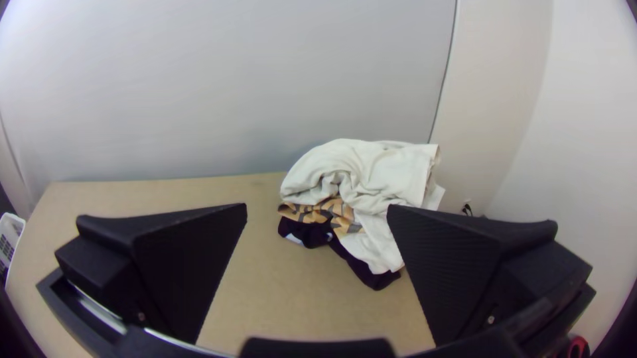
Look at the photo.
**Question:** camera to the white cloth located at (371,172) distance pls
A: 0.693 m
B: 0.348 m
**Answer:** B: 0.348 m

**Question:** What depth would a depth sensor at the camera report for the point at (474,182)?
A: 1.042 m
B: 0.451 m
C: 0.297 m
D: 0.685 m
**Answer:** A: 1.042 m

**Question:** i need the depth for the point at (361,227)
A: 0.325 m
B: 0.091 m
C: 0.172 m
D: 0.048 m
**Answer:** A: 0.325 m

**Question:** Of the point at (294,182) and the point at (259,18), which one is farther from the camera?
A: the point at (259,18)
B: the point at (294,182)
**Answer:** A: the point at (259,18)

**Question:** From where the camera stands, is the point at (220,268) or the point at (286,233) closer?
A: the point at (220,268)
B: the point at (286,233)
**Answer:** A: the point at (220,268)

